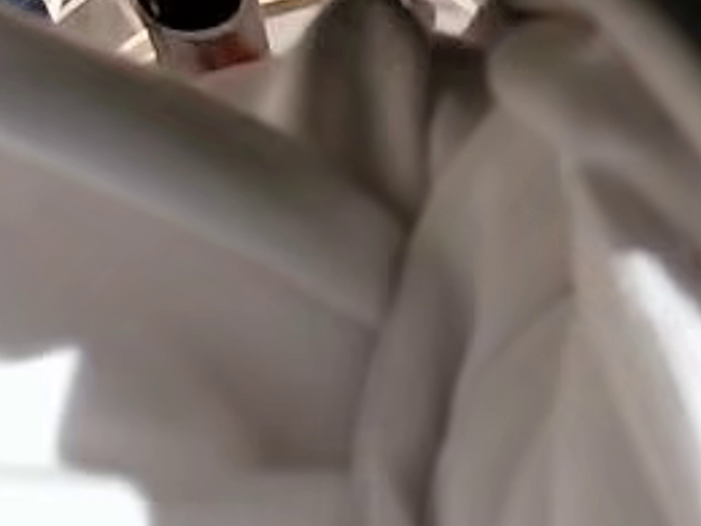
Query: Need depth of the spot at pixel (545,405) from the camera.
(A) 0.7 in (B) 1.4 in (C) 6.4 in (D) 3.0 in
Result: (D) 3.0 in
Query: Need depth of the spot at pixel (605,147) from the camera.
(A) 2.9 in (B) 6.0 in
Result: (A) 2.9 in
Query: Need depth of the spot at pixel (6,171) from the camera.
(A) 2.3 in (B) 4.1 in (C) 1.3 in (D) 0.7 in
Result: (B) 4.1 in
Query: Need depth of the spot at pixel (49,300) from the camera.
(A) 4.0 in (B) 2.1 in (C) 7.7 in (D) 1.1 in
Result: (A) 4.0 in
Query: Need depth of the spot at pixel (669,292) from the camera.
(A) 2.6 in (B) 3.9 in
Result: (A) 2.6 in
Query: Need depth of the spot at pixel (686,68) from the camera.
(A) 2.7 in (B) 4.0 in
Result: (A) 2.7 in
